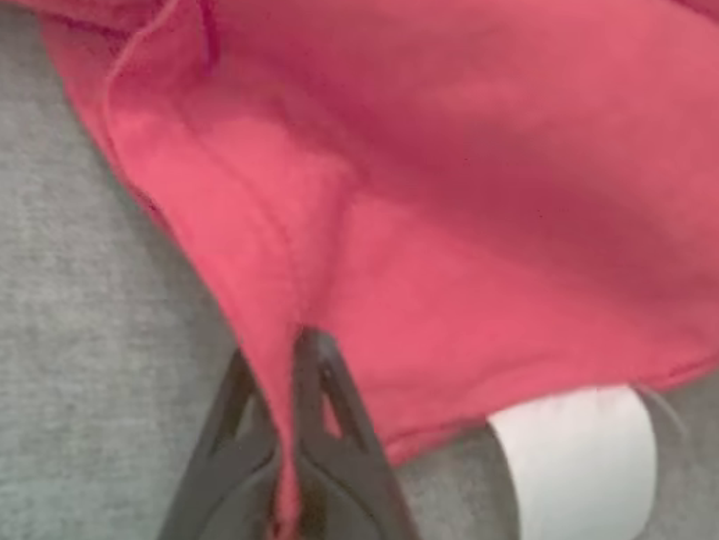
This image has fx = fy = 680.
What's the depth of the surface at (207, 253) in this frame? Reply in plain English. About 4.0 inches from the camera.
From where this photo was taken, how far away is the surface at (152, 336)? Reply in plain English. 4.2 inches.
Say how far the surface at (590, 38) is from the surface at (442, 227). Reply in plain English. roughly 1.6 inches
